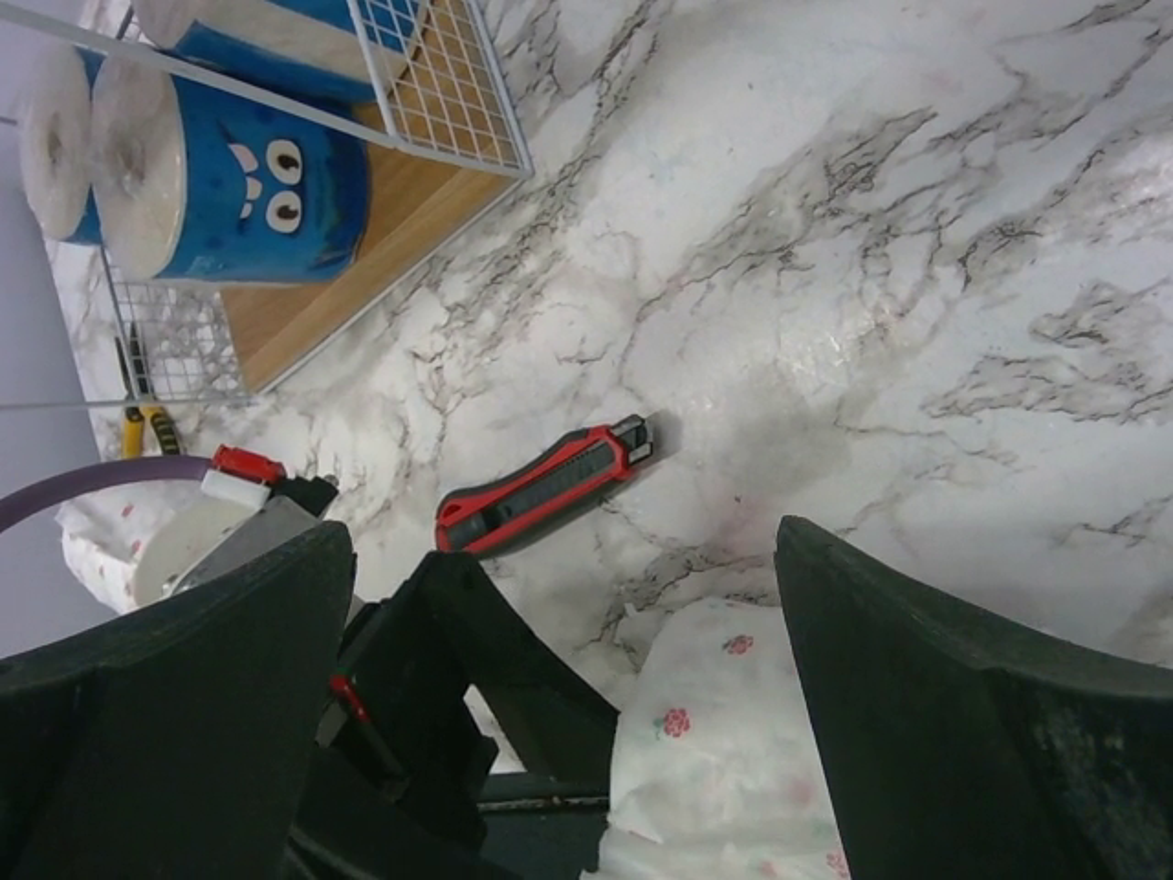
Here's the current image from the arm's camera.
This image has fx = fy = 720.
the red-and-black utility knife grip opening:
1.3 inches.
Euclidean distance the red-and-black utility knife at (482,521) to the dotted paper towel roll at (299,46):
9.5 inches.
